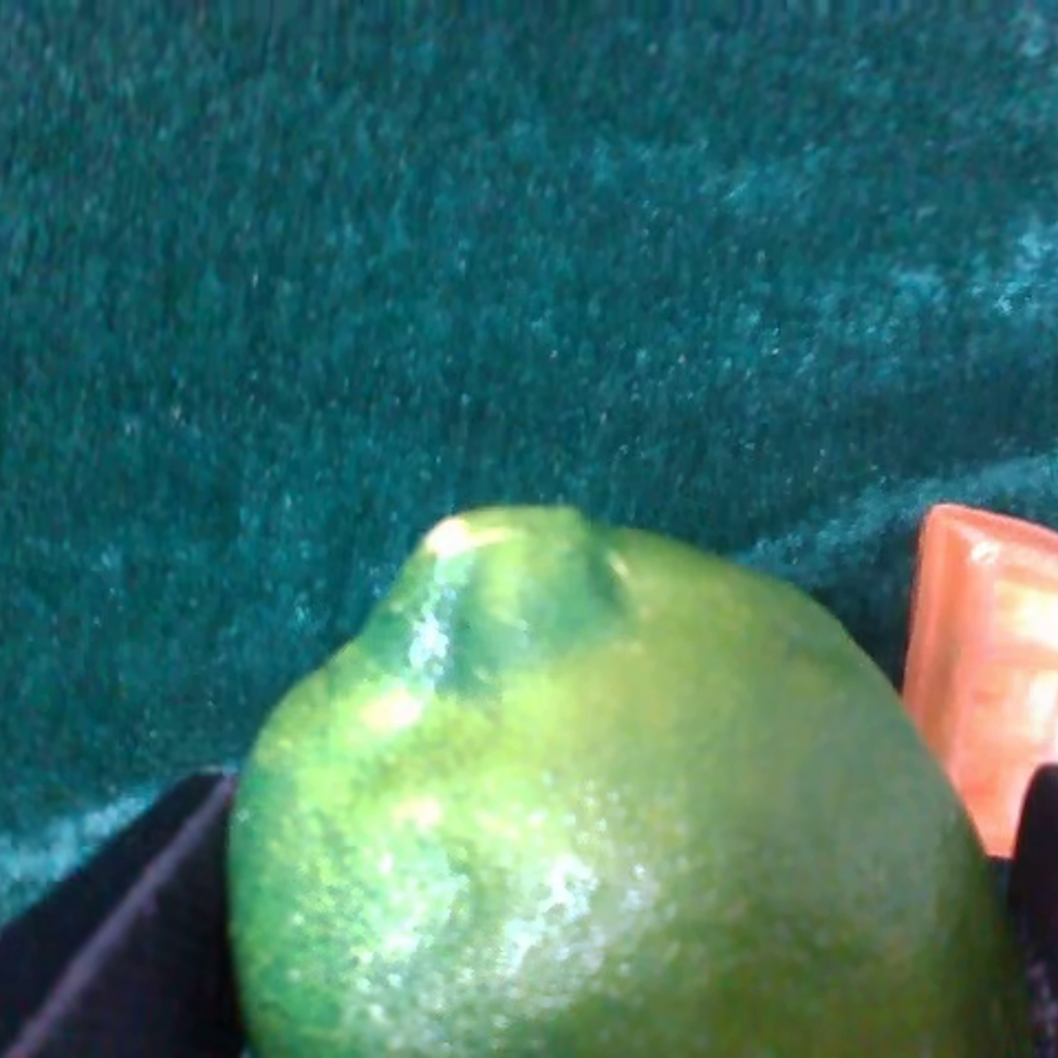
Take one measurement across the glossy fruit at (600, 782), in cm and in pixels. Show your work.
Actual size ≈ 5.5 cm
Edges: (239, 782), (944, 782)
Size in the image = 944 − 239 = 705 px
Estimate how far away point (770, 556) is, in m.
0.314
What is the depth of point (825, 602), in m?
0.320
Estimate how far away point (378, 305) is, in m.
0.286
